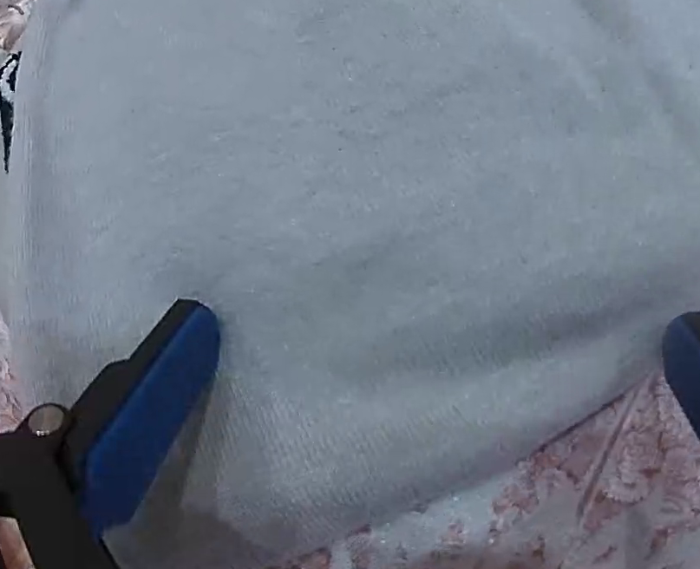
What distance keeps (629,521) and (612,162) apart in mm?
89

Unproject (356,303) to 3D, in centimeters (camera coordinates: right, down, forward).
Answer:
(0.1, 0.4, 11.0)

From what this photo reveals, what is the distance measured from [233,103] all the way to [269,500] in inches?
3.75

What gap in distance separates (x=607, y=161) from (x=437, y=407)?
74mm

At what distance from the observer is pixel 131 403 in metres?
0.09

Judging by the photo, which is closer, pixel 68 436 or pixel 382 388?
pixel 68 436

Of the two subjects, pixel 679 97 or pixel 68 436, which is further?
pixel 679 97

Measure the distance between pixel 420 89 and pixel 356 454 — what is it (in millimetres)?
90

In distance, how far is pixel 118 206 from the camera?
0.413 feet

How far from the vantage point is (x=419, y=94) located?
13.0 cm

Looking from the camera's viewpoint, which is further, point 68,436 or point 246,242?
point 246,242

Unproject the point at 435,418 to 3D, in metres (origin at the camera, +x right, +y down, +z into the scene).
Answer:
(0.016, 0.027, 0.104)

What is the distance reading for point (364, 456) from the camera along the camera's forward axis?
0.10 meters

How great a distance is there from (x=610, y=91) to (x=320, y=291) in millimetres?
94

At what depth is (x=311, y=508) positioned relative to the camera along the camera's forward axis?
0.327 ft

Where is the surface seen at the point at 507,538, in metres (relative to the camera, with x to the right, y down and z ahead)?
(0.030, 0.055, 0.102)

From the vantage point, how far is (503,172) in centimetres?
12.1

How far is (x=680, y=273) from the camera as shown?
0.367 ft

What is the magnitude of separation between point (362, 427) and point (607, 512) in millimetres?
58

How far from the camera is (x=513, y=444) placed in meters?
0.10

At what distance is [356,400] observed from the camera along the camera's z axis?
0.11 metres
